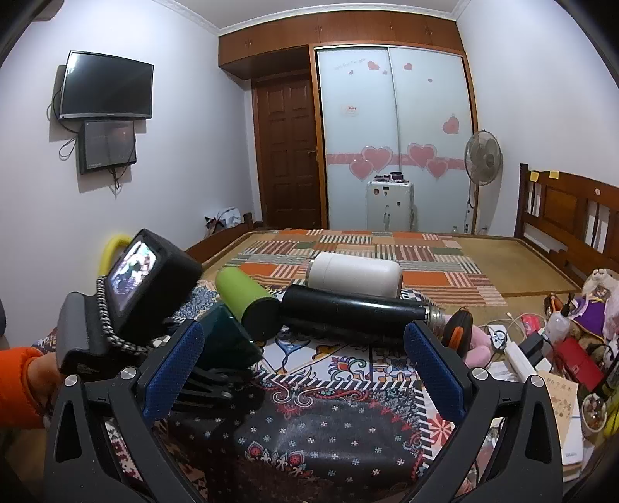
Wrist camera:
> how far away is point x=493, y=220 from the camera in this shot
153 centimeters
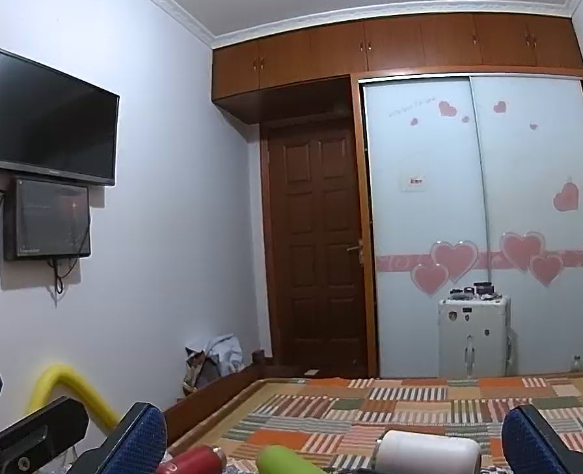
> how far away is point x=267, y=427 from the camera in this shot
115 centimeters
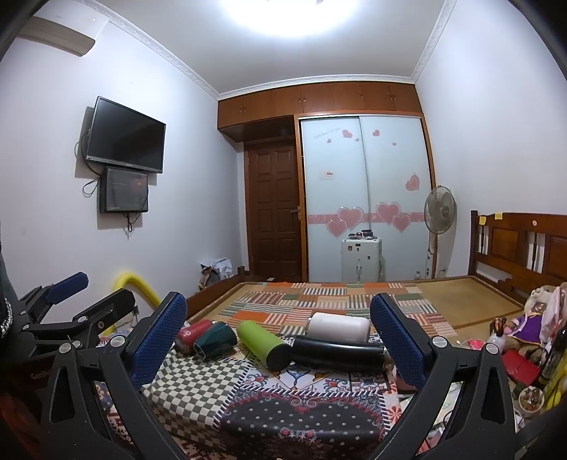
> how far away is point x=385, y=172 from the camera in this shot
209 centimeters
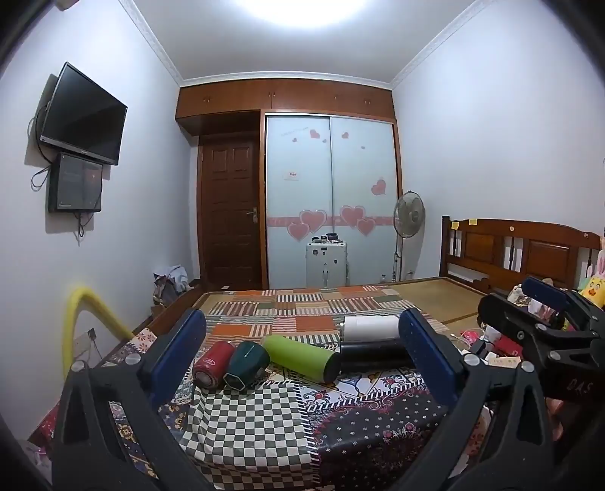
> how far away is point x=205, y=105 from the camera in this shot
209 centimeters
